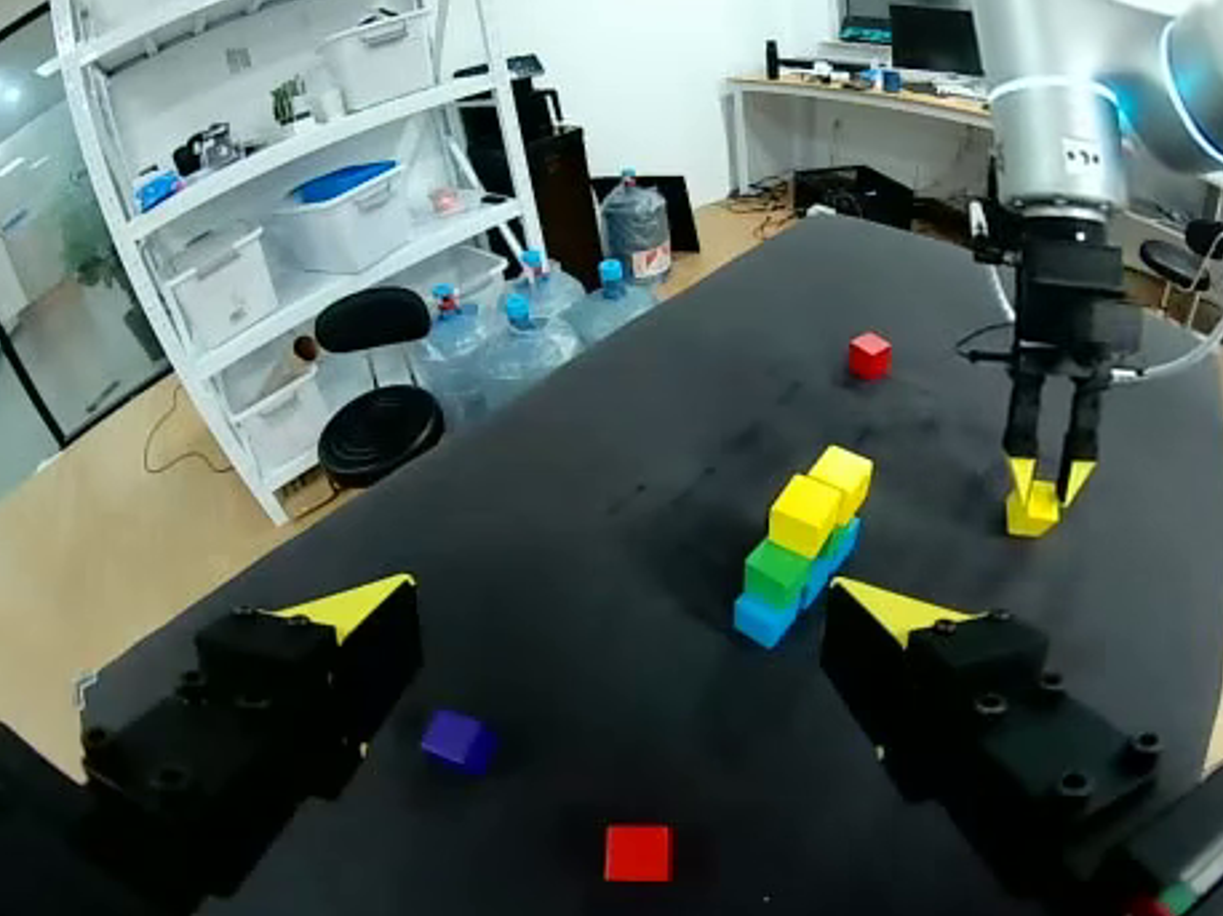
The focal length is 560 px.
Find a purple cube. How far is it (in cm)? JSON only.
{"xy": [460, 741], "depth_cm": 25.5}
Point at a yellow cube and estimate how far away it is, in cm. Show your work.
Pixel: (802, 516)
Edge pixels: (786, 549), (819, 484)
Span in pixels = sqrt((819 - 786)^2 + (549 - 484)^2) = 73 px
Actual span: about 4.0 cm
Depth = focal length * actual span / span in pixels = 560 * 4.0 / 73 = 30.7 cm
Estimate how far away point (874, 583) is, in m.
0.332
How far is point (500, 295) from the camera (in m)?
1.641
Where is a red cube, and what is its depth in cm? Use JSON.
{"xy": [636, 850], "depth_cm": 19.9}
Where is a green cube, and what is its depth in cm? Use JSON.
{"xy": [781, 570], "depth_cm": 29.1}
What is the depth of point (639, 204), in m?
2.065
